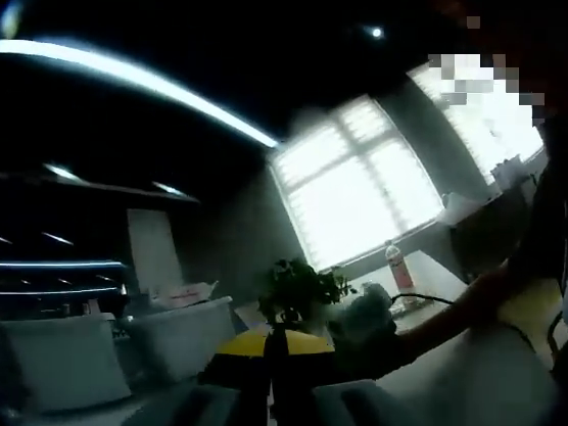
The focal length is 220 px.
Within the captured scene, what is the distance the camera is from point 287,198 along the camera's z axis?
2.873m

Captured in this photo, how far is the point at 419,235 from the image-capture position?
6.521ft

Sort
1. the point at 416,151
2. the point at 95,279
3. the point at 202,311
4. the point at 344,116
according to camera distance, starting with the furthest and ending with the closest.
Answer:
1. the point at 95,279
2. the point at 344,116
3. the point at 416,151
4. the point at 202,311

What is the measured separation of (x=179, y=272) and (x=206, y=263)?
2.731 feet

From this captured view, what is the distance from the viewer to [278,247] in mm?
2862

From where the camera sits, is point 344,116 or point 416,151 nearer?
point 416,151

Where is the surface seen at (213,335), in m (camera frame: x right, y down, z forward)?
(-0.249, 0.428, 0.641)

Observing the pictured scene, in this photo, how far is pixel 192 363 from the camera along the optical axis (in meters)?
0.523

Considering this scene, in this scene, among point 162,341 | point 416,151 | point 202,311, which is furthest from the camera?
point 416,151

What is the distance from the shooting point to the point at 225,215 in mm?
3433

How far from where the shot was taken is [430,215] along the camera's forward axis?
194.7cm

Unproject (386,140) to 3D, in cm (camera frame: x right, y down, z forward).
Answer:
(122.0, -87.5, 226.5)

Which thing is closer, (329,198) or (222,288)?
(329,198)

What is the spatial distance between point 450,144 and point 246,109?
7.990 ft

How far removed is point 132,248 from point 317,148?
9.064 ft

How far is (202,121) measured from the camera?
86.87 inches

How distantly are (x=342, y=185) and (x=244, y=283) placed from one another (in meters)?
1.987

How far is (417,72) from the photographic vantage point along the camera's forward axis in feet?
6.769

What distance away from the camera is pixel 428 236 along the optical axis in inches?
76.01

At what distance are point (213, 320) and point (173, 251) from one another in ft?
8.377

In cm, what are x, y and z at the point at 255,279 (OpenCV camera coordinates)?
(-40.4, 95.5, 299.7)

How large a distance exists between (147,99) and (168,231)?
6.487ft
